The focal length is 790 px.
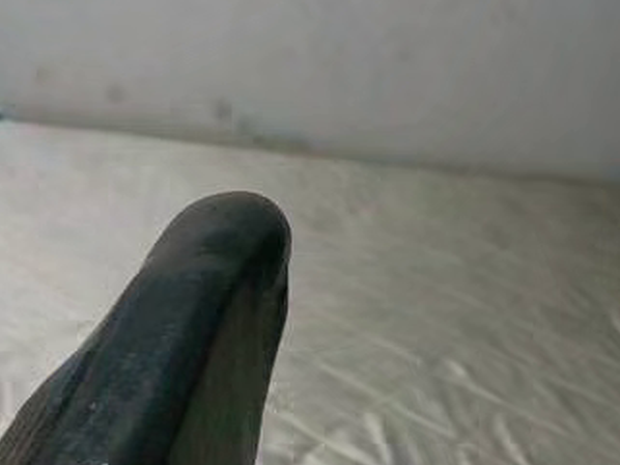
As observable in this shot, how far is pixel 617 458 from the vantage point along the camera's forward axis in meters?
0.747

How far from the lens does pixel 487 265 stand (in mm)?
1100

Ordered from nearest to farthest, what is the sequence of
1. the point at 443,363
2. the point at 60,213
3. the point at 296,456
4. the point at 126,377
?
1. the point at 126,377
2. the point at 296,456
3. the point at 443,363
4. the point at 60,213

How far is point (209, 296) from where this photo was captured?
75 millimetres

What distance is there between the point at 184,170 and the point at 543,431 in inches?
27.32

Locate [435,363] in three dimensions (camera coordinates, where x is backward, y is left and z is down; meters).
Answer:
(-0.854, -0.137, 0.142)

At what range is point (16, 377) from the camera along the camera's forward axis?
75.0 centimetres

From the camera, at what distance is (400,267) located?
105.2 centimetres

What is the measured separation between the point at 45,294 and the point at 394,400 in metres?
0.382

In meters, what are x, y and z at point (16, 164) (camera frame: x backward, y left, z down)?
(-1.157, 0.398, -0.095)

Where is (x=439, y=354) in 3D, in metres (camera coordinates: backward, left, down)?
(-0.875, -0.145, 0.135)

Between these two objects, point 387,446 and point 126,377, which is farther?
point 387,446

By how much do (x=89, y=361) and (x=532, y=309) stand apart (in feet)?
3.212

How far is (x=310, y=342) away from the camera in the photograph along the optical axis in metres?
0.862

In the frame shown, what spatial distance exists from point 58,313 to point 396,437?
364 millimetres

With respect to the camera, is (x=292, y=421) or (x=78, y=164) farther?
(x=78, y=164)

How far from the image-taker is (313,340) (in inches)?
34.12

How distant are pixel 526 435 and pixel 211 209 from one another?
73.2cm

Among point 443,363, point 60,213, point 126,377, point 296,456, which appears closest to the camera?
point 126,377

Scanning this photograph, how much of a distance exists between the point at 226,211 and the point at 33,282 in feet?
2.790

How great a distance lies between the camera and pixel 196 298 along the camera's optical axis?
0.074 metres

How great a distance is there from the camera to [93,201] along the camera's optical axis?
109.2cm

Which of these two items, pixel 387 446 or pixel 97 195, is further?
pixel 97 195
